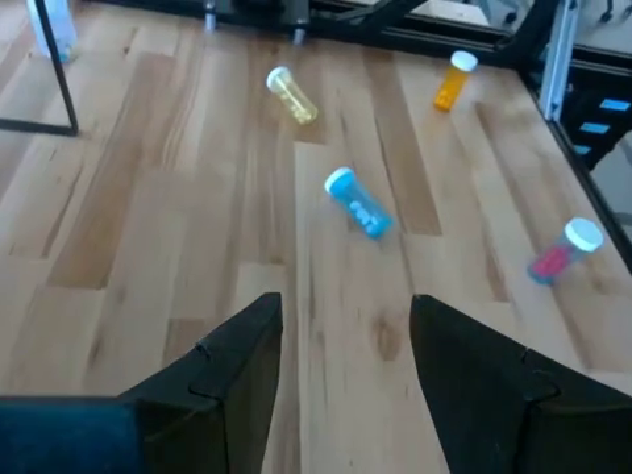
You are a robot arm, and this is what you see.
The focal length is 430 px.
Q1. Can you tell if the spot at pixel <115, 316> is closer to the camera than the spot at pixel <177, 40>? Answer yes or no.
A1. yes

Q2. Can you tell if the spot at pixel <339, 103> is closer to the camera than the spot at pixel <389, 349>? Answer yes or no.
A2. no

Q3. Can you tell if the spot at pixel <90, 244> is closer to the camera than the spot at pixel <535, 132>? Answer yes or no.
A3. yes

